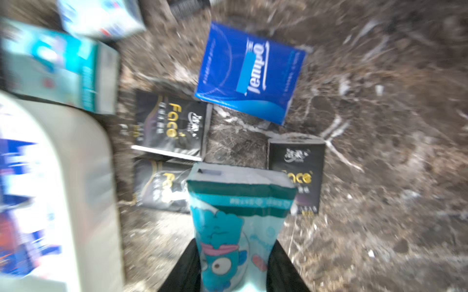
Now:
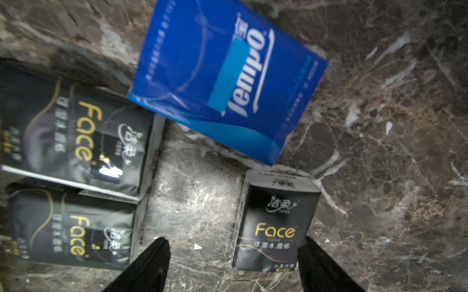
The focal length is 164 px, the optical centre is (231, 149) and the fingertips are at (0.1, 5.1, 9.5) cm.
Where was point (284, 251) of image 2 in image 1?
[305, 195]
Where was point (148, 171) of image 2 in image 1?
[205, 143]
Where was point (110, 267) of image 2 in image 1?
[185, 211]
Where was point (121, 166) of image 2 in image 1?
[191, 138]
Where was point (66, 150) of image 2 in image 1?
[163, 131]
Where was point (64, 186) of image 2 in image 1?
[161, 156]
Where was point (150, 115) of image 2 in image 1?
[204, 105]
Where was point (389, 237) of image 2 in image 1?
[414, 190]
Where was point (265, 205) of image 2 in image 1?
[283, 157]
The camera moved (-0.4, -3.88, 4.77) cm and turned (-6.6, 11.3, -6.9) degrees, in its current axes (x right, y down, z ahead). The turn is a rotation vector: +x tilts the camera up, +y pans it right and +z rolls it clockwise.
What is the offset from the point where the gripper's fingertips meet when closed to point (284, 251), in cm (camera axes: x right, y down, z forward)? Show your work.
Same point in image 1: (305, 195)
Lens distortion: small
With the camera's turn undone = (305, 195) rotated by (6.6, -11.3, 6.9) degrees = (263, 179)
Disparity in y = 179 − 251 = -72 px
Pixels from centre = 179 − 149 = 30 px
Depth = (focal length × move down − pixels from centre × move ahead) / disparity = (164 × (-3.88) − 30 × 4.77) / (-72) = (-636.32 − 143.1) / (-72) = -779.42 / (-72) = 10.8 cm
Right of the camera ≈ 3.5 cm
Down from the camera ≈ 6.3 cm
Offset = (right, down, depth) − fingertips = (3.5, 6.3, 10.8) − (0.1, 5.1, 9.5) = (3.4, 1.2, 1.3) cm
Between the fingers? maybe
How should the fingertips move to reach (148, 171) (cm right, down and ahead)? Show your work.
Same point in image 1: (205, 143)
Lens distortion: small
With the camera's turn undone = (205, 143) rotated by (6.6, -11.3, 6.9) degrees = (172, 118)
Disparity in y = 118 − 171 = -53 px
Pixels from centre = 118 − 149 = -31 px
Depth = (focal length × move down − pixels from centre × move ahead) / disparity = (164 × (-3.88) − (-31) × 4.77) / (-53) = (-636.32 − (-147.87)) / (-53) = -488.45 / (-53) = 9.2 cm
Right of the camera = (x − centre x) × depth / focal length = (148 − 231) × 9.2 / 164 = -4.7 cm
Down from the camera = (y − centre y) × depth / focal length = (171 − 149) × 9.2 / 164 = 1.2 cm
Offset = (right, down, depth) − fingertips = (-4.7, 1.2, 9.2) − (0.1, 5.1, 9.5) = (-4.8, -3.9, -0.3) cm
Between the fingers? no
